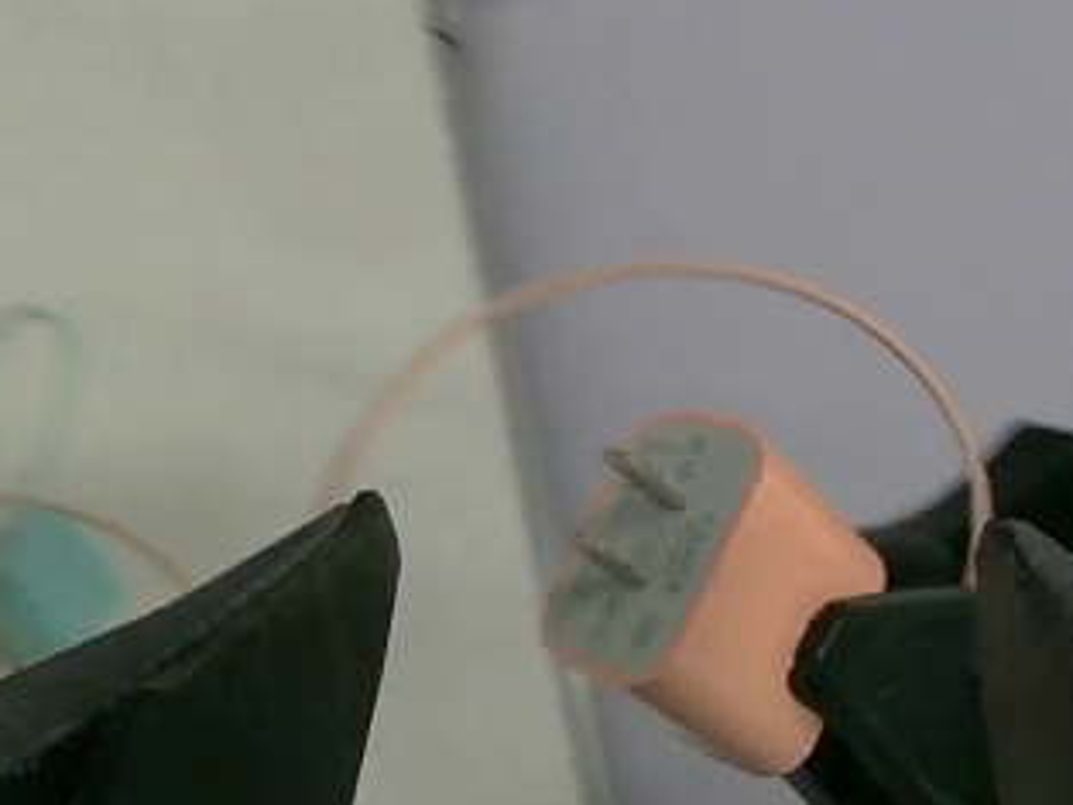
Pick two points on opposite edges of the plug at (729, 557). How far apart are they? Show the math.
True size ≈ 4.1 cm
Opposite edges: (664, 713), (773, 454)
Size in pixels = √((773 - 664)² + (713 - 454)²) = 281 px
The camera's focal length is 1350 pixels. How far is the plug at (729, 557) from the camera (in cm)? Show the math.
Distance from the camera = focal length · true size / size in pixels = 1350 · 4.1 / 281 = 19.7 cm
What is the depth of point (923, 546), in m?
0.263
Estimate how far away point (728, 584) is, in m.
0.196
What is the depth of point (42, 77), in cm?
54.8
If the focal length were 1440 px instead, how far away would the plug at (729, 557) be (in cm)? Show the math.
Distance from the camera = focal length · true size / size in pixels = 1440 · 4.1 / 281 = 21.0 cm
